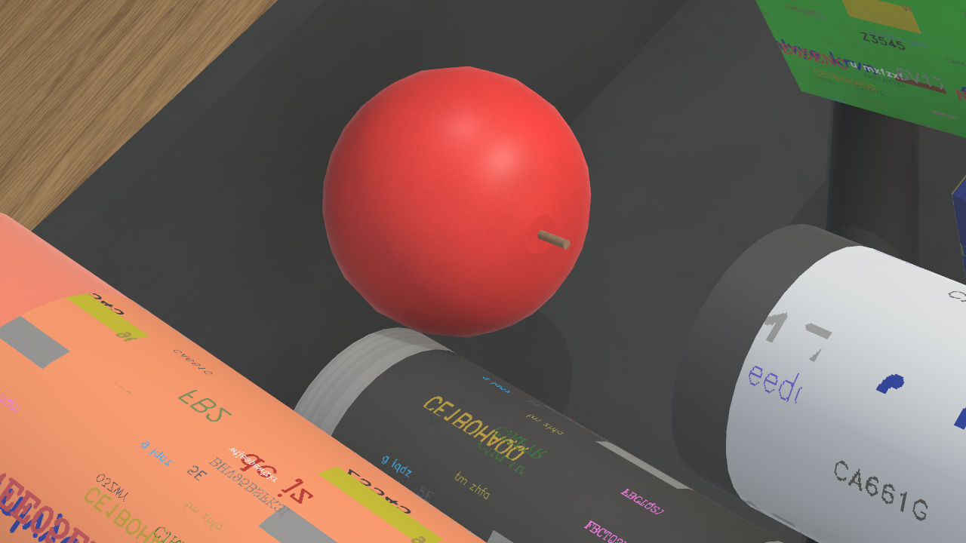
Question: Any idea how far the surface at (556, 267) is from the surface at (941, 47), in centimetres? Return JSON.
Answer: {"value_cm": 12.0}

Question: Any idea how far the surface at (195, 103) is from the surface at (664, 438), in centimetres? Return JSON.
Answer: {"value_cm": 16.4}

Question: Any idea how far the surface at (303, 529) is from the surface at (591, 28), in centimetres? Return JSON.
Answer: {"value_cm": 31.1}

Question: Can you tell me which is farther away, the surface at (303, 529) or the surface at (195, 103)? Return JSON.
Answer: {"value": "surface at (195, 103)"}

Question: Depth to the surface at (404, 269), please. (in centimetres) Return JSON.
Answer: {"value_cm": 49.5}

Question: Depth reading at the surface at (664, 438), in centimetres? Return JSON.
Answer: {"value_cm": 53.4}

